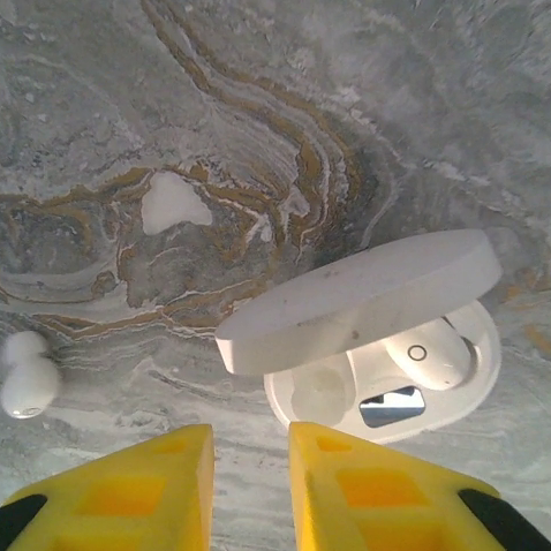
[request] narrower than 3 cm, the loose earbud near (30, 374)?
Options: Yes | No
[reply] Yes
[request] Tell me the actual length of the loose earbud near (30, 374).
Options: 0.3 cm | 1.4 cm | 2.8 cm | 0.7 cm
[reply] 2.8 cm
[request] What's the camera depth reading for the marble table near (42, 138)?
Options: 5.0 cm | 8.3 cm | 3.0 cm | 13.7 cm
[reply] 13.7 cm
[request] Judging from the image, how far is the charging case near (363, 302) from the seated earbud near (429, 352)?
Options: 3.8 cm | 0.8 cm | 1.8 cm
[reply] 3.8 cm
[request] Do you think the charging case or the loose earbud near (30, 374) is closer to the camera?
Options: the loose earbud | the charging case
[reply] the charging case
